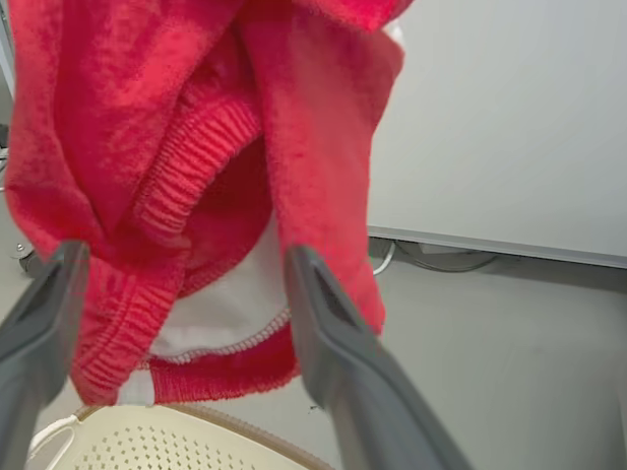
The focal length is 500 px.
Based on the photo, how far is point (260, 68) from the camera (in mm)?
113

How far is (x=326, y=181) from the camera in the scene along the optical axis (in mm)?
123

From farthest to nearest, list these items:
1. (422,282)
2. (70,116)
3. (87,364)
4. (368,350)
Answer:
(422,282) → (87,364) → (70,116) → (368,350)

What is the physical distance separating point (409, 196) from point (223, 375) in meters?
0.655

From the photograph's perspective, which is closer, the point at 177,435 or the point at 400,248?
the point at 177,435

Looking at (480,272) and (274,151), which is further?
(480,272)

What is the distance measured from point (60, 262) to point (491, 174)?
0.707 meters

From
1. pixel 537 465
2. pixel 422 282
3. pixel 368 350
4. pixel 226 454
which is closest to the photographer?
pixel 368 350

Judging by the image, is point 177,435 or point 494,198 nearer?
point 177,435

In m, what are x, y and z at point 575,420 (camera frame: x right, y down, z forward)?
(0.298, 0.216, 0.655)

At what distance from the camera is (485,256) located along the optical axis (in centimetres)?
87.5

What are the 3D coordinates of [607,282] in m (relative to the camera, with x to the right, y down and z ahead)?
(0.423, 0.070, 0.840)

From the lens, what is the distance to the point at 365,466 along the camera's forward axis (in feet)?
0.228

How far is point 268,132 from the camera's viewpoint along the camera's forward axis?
117 millimetres

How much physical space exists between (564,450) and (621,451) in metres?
0.059

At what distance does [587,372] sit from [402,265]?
11.07 inches

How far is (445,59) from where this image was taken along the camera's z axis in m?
0.653

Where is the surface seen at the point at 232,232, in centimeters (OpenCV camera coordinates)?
(-2.2, -0.1, 13.4)

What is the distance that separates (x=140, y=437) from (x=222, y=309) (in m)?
0.422

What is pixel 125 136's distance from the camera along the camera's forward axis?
0.105m

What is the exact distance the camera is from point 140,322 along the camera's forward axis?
0.415ft

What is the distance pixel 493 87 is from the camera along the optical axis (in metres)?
0.664

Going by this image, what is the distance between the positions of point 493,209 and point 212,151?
0.704 meters
